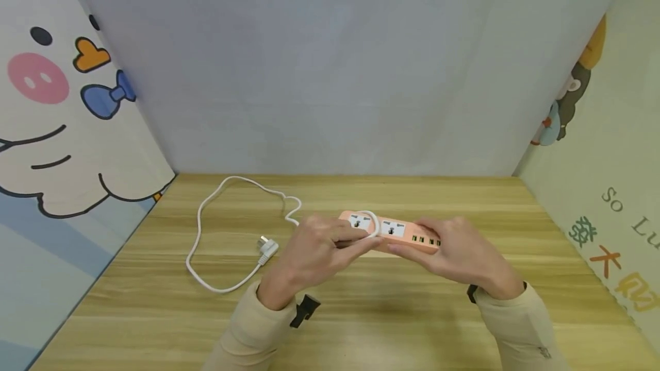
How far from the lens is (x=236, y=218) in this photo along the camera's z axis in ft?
2.14

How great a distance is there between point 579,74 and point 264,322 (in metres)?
0.79

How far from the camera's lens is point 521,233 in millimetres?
613

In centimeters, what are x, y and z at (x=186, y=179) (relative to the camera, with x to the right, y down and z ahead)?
(-43.5, -2.2, 77.3)

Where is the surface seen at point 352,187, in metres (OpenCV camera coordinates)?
(0.049, 0.002, 0.729)

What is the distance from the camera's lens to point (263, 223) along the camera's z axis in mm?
644

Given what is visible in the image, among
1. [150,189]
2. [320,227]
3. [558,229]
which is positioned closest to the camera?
[320,227]

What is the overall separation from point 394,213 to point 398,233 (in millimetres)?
292

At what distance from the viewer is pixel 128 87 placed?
0.62 metres

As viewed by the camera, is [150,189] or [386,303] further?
[150,189]

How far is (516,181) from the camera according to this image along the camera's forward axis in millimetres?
760

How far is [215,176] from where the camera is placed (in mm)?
795

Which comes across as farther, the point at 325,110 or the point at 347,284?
the point at 325,110

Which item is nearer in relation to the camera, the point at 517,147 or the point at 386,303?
the point at 386,303

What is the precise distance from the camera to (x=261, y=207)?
680 mm

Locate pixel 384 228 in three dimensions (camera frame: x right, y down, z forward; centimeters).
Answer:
(7.0, 6.6, 36.9)

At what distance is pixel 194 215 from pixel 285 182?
254mm

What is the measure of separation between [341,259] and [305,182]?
0.45 metres

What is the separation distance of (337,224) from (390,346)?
0.29 metres

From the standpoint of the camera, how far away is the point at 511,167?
0.75 meters

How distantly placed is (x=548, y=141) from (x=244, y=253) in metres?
0.79

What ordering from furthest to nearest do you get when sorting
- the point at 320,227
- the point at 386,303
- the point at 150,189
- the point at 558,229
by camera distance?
the point at 150,189
the point at 558,229
the point at 386,303
the point at 320,227

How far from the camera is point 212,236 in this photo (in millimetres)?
609
